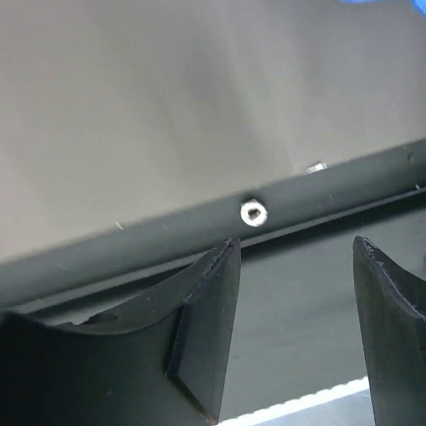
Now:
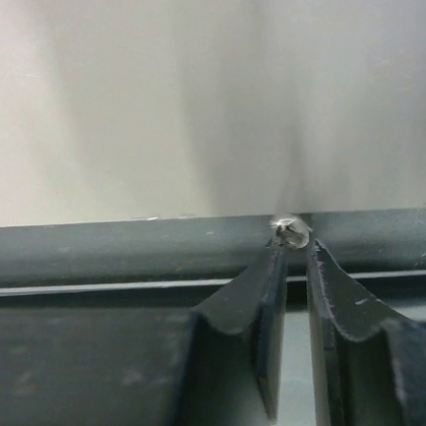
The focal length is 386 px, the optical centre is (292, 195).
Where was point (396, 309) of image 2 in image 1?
[306, 248]
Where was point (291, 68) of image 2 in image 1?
[183, 104]
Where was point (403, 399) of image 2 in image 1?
on the gripper
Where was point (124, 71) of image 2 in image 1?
[74, 131]
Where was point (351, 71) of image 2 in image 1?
[223, 97]
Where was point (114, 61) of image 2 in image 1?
[66, 126]
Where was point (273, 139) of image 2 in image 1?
[186, 152]
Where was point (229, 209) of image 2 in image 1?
[170, 205]
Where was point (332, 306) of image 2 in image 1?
on the gripper
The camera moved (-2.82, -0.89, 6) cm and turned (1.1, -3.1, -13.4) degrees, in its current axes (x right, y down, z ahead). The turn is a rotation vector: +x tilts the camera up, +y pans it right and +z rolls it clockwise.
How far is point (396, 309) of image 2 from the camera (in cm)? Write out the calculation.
Same point in image 1: (306, 248)
Lens distortion: small
Corrected for the turn = (306, 248) rotated by (-1.1, 3.1, 13.4) degrees = (313, 260)
Shift in x = 313 - 396 = -83 px
Pixels from centre = 313 - 292 = 21 px
Depth = (focal length * move right - pixels from centre * move ahead) / shift = (386 * (-2.82) - 21 * 6) / (-83) = (-1088.52 - 126) / (-83) = -1214.52 / (-83) = 14.6 cm
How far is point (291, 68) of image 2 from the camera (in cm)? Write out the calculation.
Same point in image 1: (183, 104)
Lens distortion: small
Corrected for the turn = (183, 104) rotated by (-1.1, 3.1, 13.4) degrees = (228, 93)
Shift in x = 228 - 291 = -63 px
Pixels from centre = 228 - 292 = -64 px
Depth = (focal length * move right - pixels from centre * move ahead) / shift = (386 * (-2.82) - (-64) * 6) / (-63) = (-1088.52 - (-384)) / (-63) = -704.52 / (-63) = 11.2 cm
